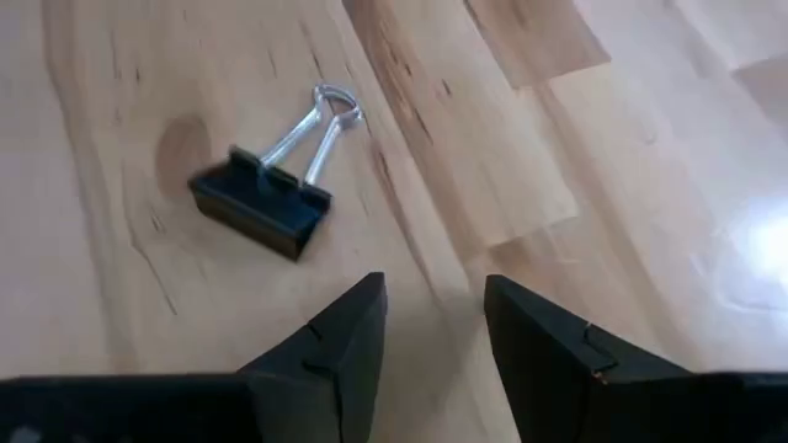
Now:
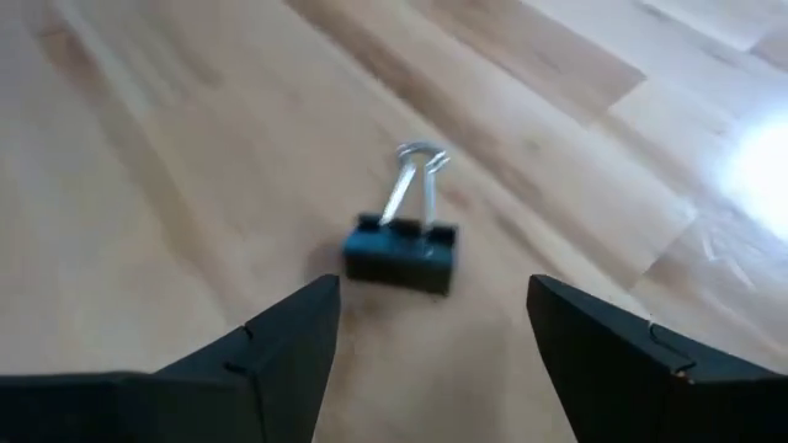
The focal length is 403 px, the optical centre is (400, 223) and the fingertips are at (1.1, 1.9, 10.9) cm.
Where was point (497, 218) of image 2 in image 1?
[373, 148]
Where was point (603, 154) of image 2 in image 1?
[517, 122]
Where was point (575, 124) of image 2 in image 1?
[505, 82]
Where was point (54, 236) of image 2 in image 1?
out of view
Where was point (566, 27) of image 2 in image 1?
out of view
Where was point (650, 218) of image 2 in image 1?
[525, 200]
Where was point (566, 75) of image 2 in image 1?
[529, 33]
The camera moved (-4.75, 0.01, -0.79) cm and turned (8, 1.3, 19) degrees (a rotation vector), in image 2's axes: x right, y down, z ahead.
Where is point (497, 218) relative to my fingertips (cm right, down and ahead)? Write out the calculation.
Same point in image 1: (373, 148)
Lens distortion: small
Corrected for the turn = (373, 148) rotated by (-8, -1.3, -19) degrees = (351, 218)
Shift in x = 351 − 497 = -146 px
Pixels from centre = 351 − 400 = -49 px
Depth = (focal length × move right − pixels from centre × move ahead) / shift = (403 × (-4.75) − (-49) × (-0.79)) / (-146) = (-1914.25 − 38.71) / (-146) = -1952.96 / (-146) = 13.4 cm
Right of the camera = (x − centre x) × depth / focal length = (497 − 400) × 13.4 / 403 = 3.2 cm
Down from the camera = (y − centre y) × depth / focal length = (218 − 223) × 13.4 / 403 = -0.2 cm
Offset = (right, down, depth) − fingertips = (3.2, -0.2, 13.4) − (1.1, 1.9, 10.9) = (2.1, -2.1, 2.5) cm
Would closing now pinch that exact spot? no
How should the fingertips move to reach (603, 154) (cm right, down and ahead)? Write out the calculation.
Same point in image 1: (517, 122)
Lens distortion: small
Corrected for the turn = (517, 122) rotated by (-8, -1.3, -19) degrees = (475, 150)
Shift in x = 475 − 603 = -128 px
Pixels from centre = 475 − 400 = 75 px
Depth = (focal length × move right − pixels from centre × move ahead) / shift = (403 × (-4.75) − 75 × (-0.79)) / (-128) = (-1914.25 − (-59.25)) / (-128) = -1855 / (-128) = 14.5 cm
Right of the camera = (x − centre x) × depth / focal length = (603 − 400) × 14.5 / 403 = 7.3 cm
Down from the camera = (y − centre y) × depth / focal length = (154 − 223) × 14.5 / 403 = -2.5 cm
Offset = (right, down, depth) − fingertips = (7.3, -2.5, 14.5) − (1.1, 1.9, 10.9) = (6.2, -4.4, 3.6) cm
Would closing now pinch that exact spot? no
